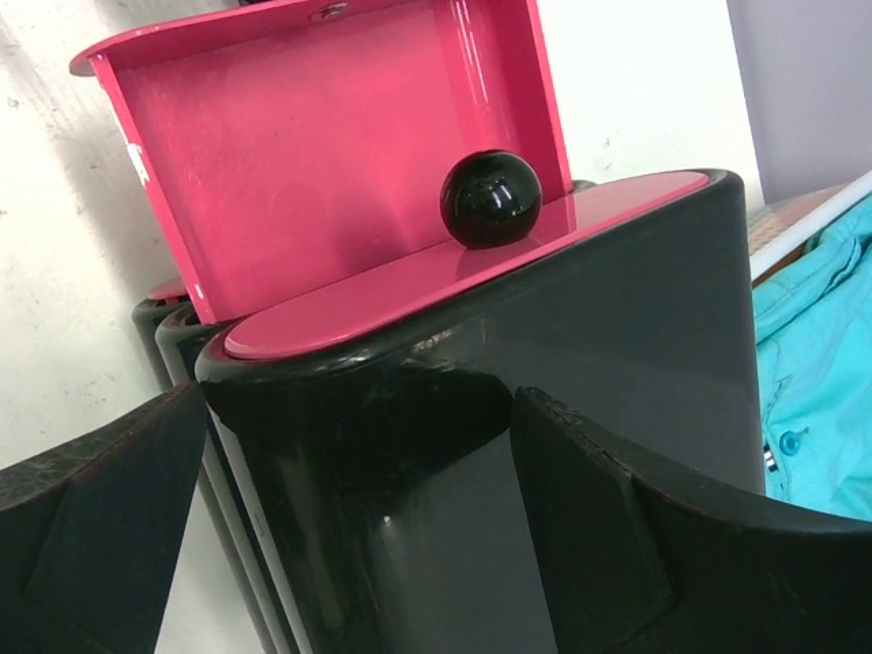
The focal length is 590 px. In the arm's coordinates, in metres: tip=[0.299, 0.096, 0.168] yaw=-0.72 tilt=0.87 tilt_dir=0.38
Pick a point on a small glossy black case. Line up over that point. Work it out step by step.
Small glossy black case: at (627, 327)
Where the gripper would land: (356, 398)
Offset right in the picture ≈ 0.078 m
Offset up in the picture ≈ 0.015 m
Picture right, in the arm's axes = (cos(yaw), sin(yaw)) = (cos(-0.72), sin(-0.72)) = (0.752, -0.659)
Picture up, in the arm's axes = (-sin(yaw), cos(yaw)) = (0.659, 0.752)
Move = offset right · picture right + offset up · picture up = 0.078 · (0.752, -0.659) + 0.015 · (0.659, 0.752) = (0.069, -0.040) m
New position = tip + move = (0.299, 0.096) + (0.069, -0.040) = (0.368, 0.056) m
Distance to move = √(0.069² + (-0.040)²) = 0.080 m
Lined up before moving (within 0.02 m)? 0.080 ≥ 0.02, so no
